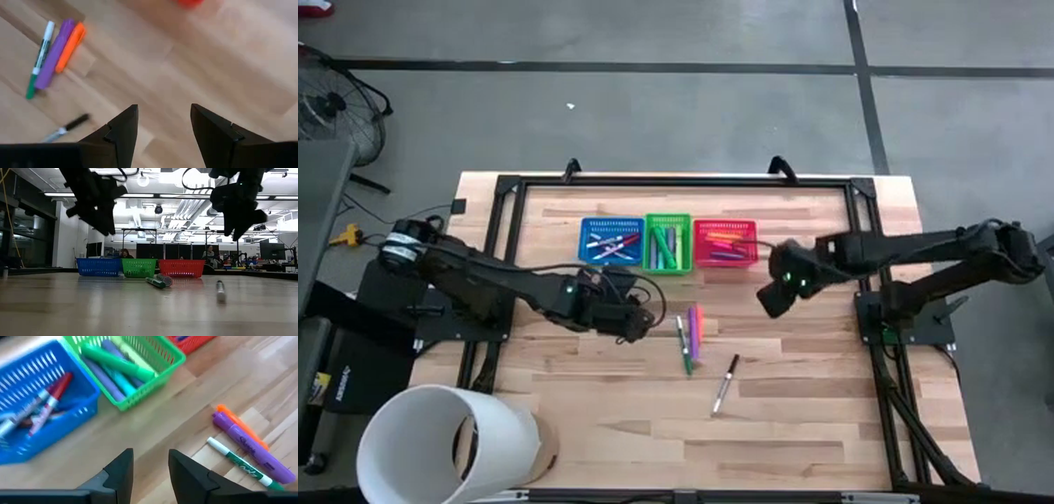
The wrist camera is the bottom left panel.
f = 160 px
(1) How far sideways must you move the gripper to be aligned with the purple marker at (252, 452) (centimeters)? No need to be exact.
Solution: Should be 14 cm right.
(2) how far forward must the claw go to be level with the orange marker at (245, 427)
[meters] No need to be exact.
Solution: 0.12 m or so.
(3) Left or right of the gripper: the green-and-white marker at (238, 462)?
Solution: Pretty sure it's right.
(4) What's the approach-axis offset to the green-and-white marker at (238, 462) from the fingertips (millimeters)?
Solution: Estimated 92 mm.
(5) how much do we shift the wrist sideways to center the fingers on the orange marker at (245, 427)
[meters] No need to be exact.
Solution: Around 0.14 m right.
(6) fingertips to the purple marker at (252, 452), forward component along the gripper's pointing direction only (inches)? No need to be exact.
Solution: The purple marker at (252, 452) is 4 in ahead.
